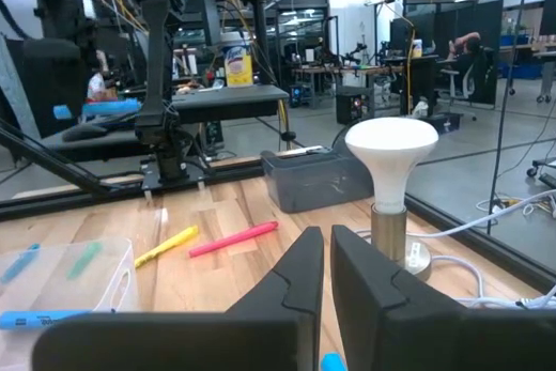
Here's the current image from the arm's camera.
(1) Which way should the wrist camera pan, left or right, to bring the lamp to the middle of the image?
Solution: Right.
(2) In Hebrew reading order, which of the lamp or the slim translucent green marker seen at [94, 248] would be read last?
Solution: The slim translucent green marker.
(3) Seen from the wrist camera, if the gripper carried a box over to the slim translucent green marker seen at [94, 248], which way would the gripper move, right or left?
Solution: Left.
(4) Starting a slow downward pan at the top of the picture, which would a viewer see before the other: the lamp or the blue marker seen at [15, 271]?
Solution: The lamp.
(5) If the slim pink plastic marker seen at [267, 227] is handed over to where the blue marker seen at [15, 271] sits, which way does it travel in the image, right or left?
Solution: Left.
(6) When the blue marker seen at [15, 271] and the slim pink plastic marker seen at [267, 227] are slid together sideways, which edge of the blue marker seen at [15, 271] makes contact, right or left?
Solution: Right.
